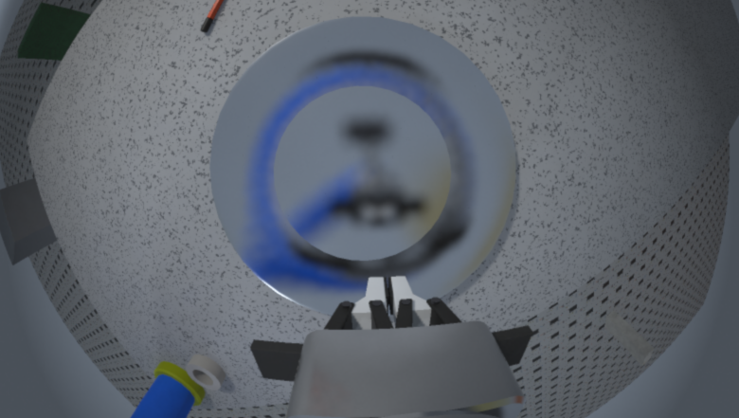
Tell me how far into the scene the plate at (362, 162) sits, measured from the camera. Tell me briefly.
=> Maybe 19.5 cm.
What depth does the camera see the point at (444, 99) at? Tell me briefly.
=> Roughly 17.7 cm from the viewpoint.
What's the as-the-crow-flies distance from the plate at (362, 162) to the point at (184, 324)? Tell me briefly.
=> They're about 28.5 cm apart.
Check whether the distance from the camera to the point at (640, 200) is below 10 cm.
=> nope
